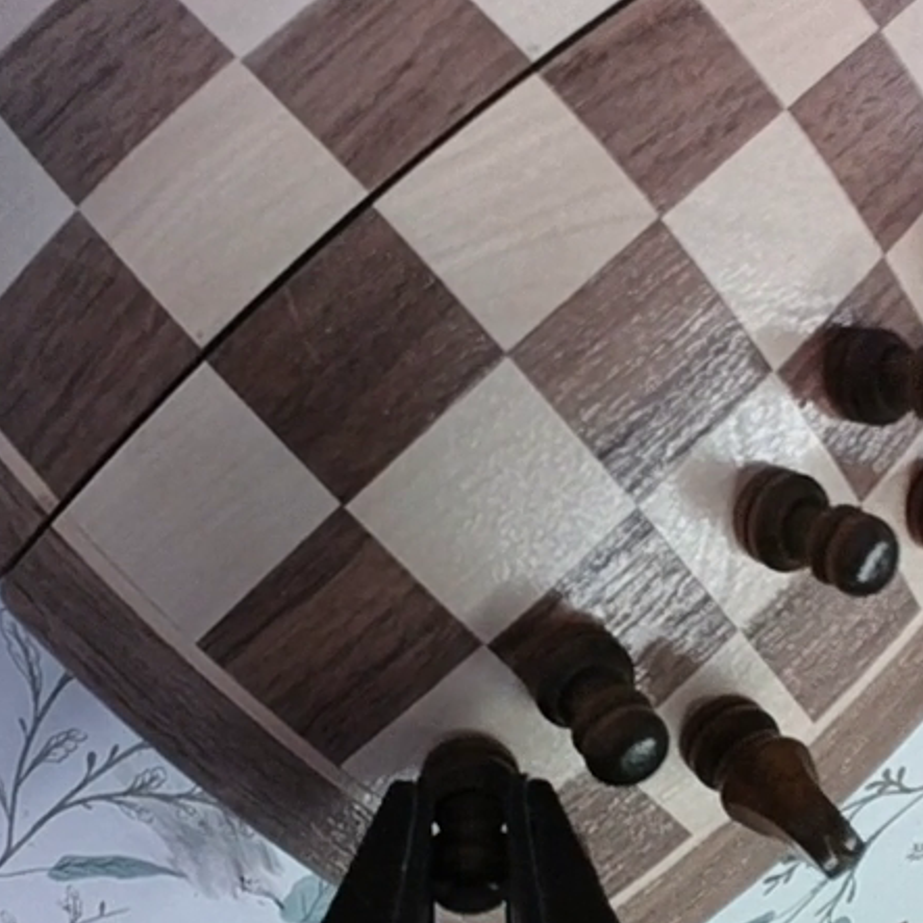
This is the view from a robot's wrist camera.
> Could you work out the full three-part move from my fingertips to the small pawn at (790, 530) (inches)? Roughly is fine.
2in to the right, 1in up, 1in forward
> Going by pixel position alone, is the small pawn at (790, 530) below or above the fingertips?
above
